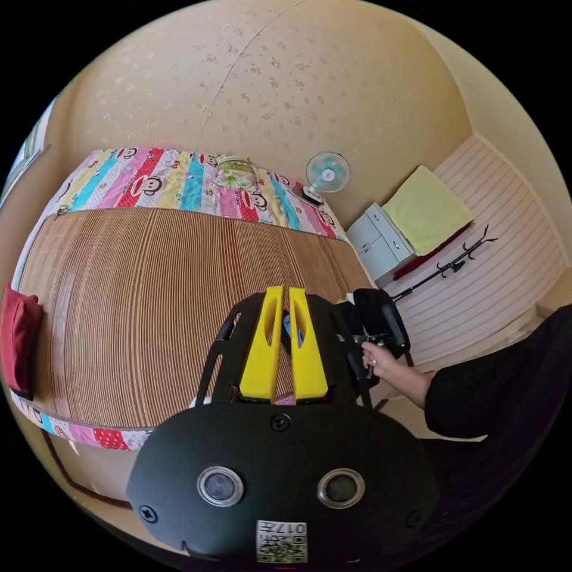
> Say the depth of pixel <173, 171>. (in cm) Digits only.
77
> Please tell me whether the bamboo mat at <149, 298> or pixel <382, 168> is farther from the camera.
pixel <382, 168>
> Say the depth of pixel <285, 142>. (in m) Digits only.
1.20
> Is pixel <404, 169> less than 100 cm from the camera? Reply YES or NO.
NO
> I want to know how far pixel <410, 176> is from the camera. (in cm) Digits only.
171
